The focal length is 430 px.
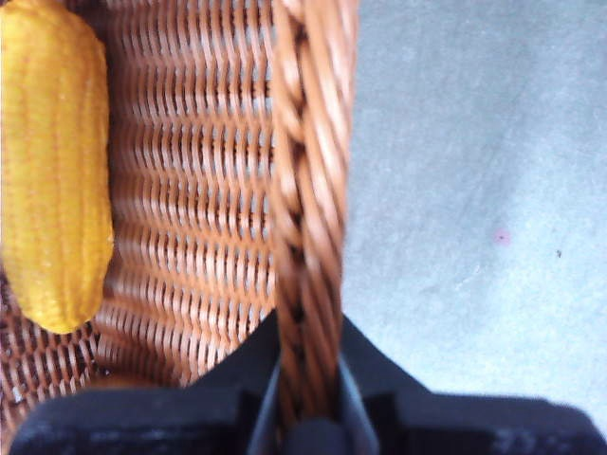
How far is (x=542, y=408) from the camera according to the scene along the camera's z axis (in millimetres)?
57

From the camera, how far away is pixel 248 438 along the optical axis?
6.0 centimetres

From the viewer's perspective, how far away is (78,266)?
0.669 ft

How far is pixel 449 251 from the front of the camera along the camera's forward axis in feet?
1.010

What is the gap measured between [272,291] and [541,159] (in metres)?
0.221

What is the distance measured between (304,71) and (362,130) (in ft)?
0.776

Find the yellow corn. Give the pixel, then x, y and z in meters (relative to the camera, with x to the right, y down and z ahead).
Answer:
[52,170], at (-0.114, -0.025, 0.190)

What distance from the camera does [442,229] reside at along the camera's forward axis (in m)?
0.307

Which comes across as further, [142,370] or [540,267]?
[540,267]

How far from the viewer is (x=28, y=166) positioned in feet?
0.613

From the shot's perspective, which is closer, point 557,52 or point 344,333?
point 344,333

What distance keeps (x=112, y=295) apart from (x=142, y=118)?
9.1 cm

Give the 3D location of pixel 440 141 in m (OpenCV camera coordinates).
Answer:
(0.092, -0.060, 0.303)

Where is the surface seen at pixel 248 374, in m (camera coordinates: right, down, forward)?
(-0.012, 0.029, 0.084)

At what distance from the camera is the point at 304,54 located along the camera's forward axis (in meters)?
0.081

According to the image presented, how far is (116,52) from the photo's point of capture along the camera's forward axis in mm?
201

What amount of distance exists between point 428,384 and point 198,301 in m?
0.204

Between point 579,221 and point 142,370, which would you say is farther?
point 579,221
